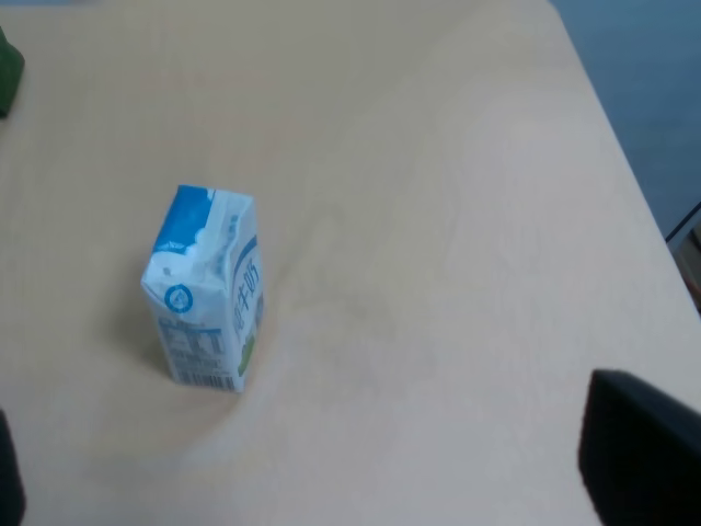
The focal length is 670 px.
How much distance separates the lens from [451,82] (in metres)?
0.541

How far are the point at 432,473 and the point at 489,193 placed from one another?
0.208 metres

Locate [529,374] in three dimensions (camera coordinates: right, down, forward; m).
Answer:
(0.102, 0.057, 0.398)

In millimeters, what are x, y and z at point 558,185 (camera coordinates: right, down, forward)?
(144, -65, 484)

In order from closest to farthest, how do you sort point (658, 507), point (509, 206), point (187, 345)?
point (658, 507) → point (187, 345) → point (509, 206)

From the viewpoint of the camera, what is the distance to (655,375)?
402mm

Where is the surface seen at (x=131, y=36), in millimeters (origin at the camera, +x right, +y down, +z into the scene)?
(-182, -195, 550)

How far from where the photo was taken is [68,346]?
39.2cm

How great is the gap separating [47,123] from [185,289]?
0.260m

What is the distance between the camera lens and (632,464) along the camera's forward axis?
105 millimetres

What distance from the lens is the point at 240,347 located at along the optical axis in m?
0.358

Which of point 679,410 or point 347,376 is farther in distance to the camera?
point 347,376

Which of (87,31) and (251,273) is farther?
(87,31)

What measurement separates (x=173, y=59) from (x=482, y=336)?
0.330 m

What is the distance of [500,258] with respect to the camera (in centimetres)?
44.5

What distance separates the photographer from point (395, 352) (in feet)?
1.317

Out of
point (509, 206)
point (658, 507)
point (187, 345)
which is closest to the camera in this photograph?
point (658, 507)

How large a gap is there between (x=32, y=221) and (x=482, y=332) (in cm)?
29.7

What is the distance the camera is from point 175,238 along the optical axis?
12.61 inches

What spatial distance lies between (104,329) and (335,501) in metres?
0.169

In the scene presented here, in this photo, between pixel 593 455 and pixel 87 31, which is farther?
pixel 87 31

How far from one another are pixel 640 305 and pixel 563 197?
3.71 inches

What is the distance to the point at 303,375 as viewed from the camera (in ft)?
1.277
